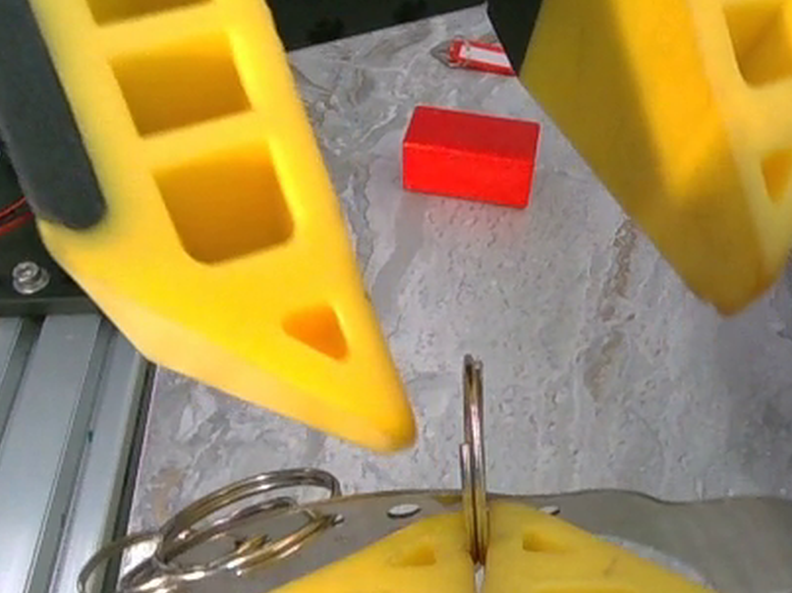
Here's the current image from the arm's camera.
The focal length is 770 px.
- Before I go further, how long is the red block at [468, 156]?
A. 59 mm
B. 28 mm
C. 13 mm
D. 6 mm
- A. 59 mm
